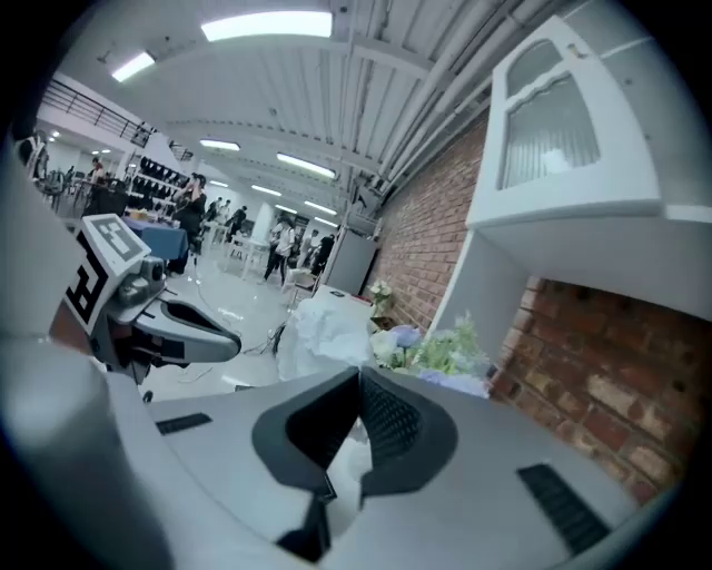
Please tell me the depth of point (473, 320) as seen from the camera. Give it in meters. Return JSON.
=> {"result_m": 0.309}
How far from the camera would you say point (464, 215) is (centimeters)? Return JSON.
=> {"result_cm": 76.0}
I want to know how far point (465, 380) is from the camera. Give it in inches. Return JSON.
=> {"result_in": 5.7}
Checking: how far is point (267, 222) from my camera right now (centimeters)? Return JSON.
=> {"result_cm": 389.1}
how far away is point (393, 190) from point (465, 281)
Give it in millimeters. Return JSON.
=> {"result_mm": 3285}
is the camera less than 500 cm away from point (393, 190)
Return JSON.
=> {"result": true}
